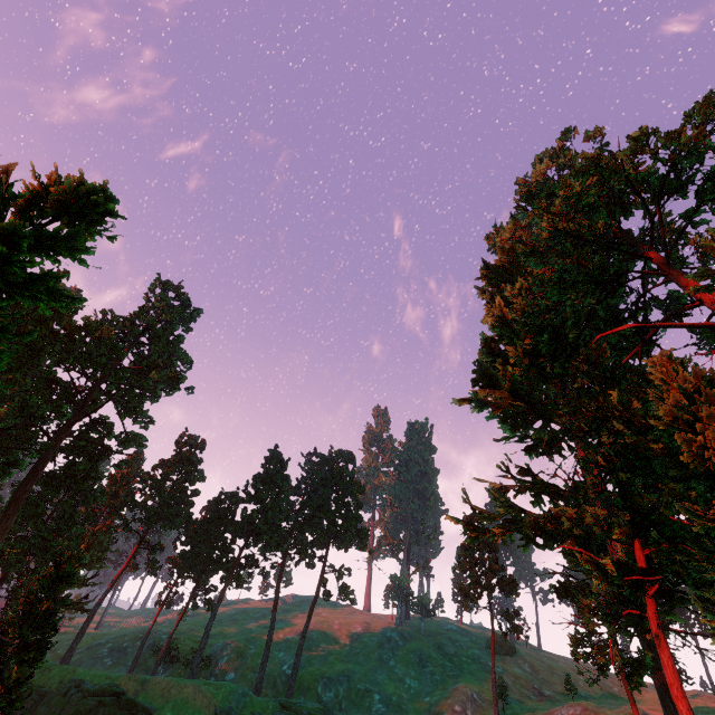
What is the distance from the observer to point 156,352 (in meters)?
53.4

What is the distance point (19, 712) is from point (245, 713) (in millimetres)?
20487

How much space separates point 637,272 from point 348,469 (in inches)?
2044

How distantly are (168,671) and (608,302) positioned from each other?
242 feet

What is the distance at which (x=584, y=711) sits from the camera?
40844 mm

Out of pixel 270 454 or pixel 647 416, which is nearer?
pixel 647 416

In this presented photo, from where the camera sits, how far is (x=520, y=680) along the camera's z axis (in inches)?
2243

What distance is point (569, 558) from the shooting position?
1389 inches

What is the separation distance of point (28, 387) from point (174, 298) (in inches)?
1100

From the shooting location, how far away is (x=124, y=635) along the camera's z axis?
59750 mm

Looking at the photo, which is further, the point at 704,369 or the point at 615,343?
the point at 615,343

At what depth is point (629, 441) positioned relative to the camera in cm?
2056

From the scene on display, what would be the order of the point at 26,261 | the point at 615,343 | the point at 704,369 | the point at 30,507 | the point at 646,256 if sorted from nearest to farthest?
the point at 26,261 → the point at 704,369 → the point at 646,256 → the point at 615,343 → the point at 30,507

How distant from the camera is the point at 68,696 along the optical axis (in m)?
34.1

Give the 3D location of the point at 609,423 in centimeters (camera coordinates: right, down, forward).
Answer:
(1589, 419, 2255)

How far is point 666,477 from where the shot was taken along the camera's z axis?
20469 millimetres

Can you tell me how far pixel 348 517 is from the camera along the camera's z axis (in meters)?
59.5

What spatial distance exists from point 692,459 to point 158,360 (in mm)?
53201

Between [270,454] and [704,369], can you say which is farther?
[270,454]

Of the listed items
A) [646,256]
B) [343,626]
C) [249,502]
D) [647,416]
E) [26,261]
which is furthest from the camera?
[343,626]

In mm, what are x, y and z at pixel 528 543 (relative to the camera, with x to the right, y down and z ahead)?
(15290, 16585, 31875)

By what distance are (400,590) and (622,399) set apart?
66923 mm

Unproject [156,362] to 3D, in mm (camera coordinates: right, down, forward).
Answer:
(-27100, 679, 48312)
